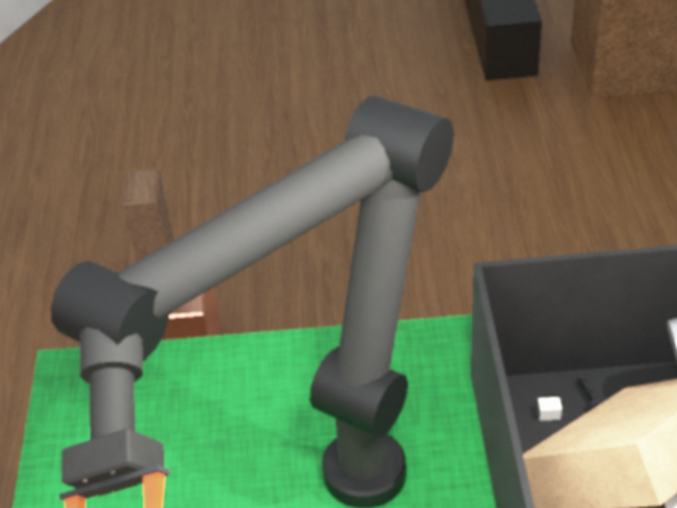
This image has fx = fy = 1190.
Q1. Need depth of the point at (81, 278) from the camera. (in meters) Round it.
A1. About 1.2 m.

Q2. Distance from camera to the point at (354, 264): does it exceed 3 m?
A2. Nope.

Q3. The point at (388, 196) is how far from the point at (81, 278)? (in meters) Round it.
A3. About 0.3 m.

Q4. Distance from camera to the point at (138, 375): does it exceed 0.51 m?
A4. Yep.

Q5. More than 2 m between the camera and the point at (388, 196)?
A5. Nope.

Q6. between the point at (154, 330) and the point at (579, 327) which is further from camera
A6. The point at (579, 327).

